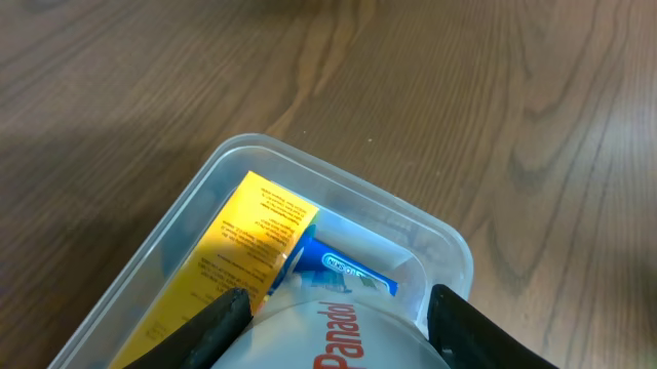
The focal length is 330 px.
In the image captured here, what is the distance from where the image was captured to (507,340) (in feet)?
0.205

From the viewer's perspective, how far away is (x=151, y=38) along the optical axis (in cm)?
30.0

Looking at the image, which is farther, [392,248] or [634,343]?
[634,343]

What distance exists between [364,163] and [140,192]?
17.3 cm

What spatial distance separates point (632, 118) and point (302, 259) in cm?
38.7

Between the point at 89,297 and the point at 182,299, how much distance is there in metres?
0.119

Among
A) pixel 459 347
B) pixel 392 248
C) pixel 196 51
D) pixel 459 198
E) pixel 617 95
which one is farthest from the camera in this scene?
pixel 617 95

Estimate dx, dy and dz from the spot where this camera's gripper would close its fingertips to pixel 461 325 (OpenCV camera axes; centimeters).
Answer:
(2.9, -0.4, -2.4)

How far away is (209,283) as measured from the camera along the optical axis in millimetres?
142

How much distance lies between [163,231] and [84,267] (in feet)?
0.414

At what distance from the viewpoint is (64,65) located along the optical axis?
0.276 meters

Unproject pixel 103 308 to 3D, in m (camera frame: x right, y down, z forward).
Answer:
(-0.085, 0.046, 0.123)

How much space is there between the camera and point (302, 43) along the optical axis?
1.058 feet

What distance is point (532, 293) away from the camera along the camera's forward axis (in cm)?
25.3

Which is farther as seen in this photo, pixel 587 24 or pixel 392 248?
pixel 587 24

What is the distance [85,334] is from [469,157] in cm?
28.7

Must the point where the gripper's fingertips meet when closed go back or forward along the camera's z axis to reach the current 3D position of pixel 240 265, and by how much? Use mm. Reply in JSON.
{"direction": "forward", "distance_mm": 51}

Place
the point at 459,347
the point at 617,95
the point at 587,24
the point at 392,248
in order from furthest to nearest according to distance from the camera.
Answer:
1. the point at 587,24
2. the point at 617,95
3. the point at 392,248
4. the point at 459,347

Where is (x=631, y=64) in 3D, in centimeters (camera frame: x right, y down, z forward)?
(34.7, -14.0, 38.2)

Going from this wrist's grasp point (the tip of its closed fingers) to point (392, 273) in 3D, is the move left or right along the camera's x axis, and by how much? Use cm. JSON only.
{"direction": "right", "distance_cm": 3.7}

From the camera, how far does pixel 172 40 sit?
30.2 centimetres

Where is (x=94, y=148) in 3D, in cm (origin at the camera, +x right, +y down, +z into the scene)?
(-17.9, -2.8, 25.1)

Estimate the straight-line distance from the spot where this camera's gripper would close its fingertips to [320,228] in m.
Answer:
0.092

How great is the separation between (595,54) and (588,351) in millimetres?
326

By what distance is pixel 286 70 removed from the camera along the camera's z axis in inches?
12.07

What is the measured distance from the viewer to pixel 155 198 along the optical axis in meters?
0.242
